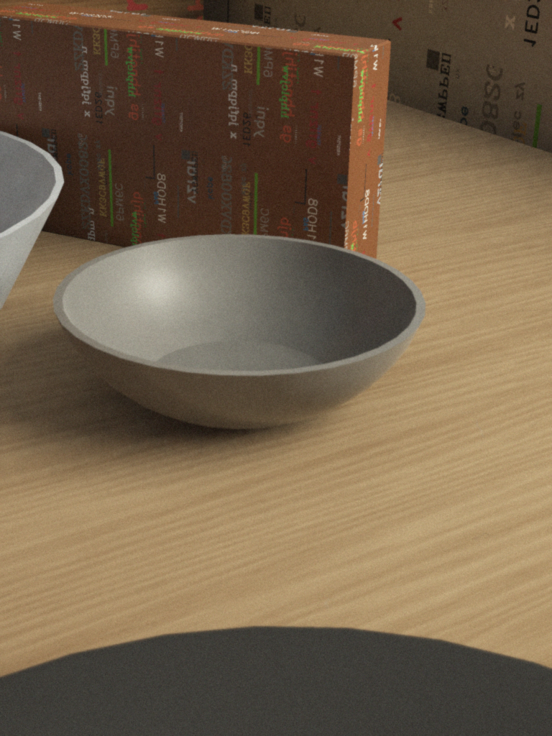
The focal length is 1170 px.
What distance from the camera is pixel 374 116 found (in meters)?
0.472

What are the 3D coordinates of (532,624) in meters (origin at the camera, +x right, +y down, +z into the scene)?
(0.062, 0.063, 0.285)

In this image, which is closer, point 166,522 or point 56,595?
point 56,595

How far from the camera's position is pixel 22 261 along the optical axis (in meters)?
0.436

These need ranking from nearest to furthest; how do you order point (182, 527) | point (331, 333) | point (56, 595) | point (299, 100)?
1. point (56, 595)
2. point (182, 527)
3. point (331, 333)
4. point (299, 100)

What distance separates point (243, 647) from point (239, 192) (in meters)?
0.275

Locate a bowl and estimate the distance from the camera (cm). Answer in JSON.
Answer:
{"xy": [238, 325], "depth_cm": 42.6}

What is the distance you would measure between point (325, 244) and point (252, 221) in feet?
0.220

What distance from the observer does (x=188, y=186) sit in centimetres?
49.3

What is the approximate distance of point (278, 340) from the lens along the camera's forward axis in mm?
421

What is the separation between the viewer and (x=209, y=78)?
470mm

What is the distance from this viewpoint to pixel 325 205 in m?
0.469

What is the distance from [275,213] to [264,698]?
27.8cm

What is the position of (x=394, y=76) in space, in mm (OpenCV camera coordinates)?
(80, -197, 791)

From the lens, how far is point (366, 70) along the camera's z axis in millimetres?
454

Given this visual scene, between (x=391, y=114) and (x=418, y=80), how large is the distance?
0.032 metres

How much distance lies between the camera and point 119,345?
399 millimetres

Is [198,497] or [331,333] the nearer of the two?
[198,497]
